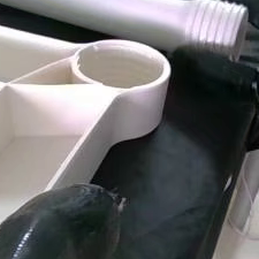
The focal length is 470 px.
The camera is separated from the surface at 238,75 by 29.7cm.
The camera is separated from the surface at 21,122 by 24.3cm.
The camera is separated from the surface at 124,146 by 26.1cm.
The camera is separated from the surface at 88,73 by 28.4cm.
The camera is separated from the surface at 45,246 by 7.1cm.
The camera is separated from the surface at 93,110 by 24.0cm.
